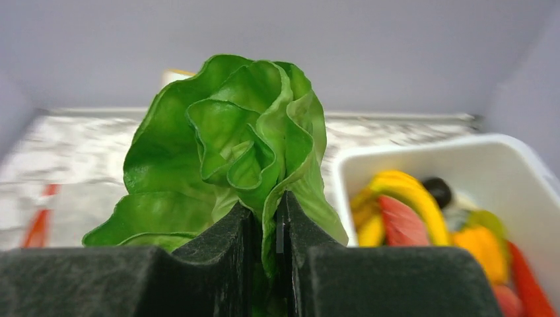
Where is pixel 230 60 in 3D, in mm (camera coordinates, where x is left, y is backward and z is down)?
(27, -148, -52)

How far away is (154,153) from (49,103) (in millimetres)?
882

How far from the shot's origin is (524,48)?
0.557m

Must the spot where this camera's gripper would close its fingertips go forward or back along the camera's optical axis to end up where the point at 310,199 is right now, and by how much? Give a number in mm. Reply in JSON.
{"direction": "back", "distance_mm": 24}

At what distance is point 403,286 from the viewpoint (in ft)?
0.102

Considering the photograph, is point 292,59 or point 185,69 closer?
point 292,59

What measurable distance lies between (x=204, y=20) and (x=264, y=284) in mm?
574

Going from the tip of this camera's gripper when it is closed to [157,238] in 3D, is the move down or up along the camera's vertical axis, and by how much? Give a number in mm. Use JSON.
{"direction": "down", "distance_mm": 18}

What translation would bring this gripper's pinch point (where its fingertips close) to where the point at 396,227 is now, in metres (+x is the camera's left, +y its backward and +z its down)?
(-0.179, -0.279, 0.082)

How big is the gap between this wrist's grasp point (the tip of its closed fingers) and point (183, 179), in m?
0.046

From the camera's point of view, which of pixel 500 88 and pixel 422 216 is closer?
pixel 422 216

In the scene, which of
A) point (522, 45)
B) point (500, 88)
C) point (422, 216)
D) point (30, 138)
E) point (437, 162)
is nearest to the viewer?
point (422, 216)

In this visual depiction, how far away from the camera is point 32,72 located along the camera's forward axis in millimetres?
704

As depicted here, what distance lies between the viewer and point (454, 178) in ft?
1.710

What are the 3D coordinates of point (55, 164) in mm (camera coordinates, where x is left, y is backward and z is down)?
(532, -665, 10)

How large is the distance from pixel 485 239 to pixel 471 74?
1.243ft

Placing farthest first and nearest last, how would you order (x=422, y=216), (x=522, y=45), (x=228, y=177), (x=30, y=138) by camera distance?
(x=30, y=138)
(x=522, y=45)
(x=422, y=216)
(x=228, y=177)

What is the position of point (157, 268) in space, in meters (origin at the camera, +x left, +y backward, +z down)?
(0.015, -0.035, 0.013)

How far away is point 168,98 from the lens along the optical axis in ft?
0.467

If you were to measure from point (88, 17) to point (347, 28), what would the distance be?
1.708 ft

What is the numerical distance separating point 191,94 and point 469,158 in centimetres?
50.1

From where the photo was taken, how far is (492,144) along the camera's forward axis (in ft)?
1.507

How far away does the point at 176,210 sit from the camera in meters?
0.143

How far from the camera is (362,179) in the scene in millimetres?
489

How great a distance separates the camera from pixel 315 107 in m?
0.150

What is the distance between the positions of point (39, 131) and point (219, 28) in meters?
0.563

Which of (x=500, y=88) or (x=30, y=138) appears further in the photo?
(x=30, y=138)
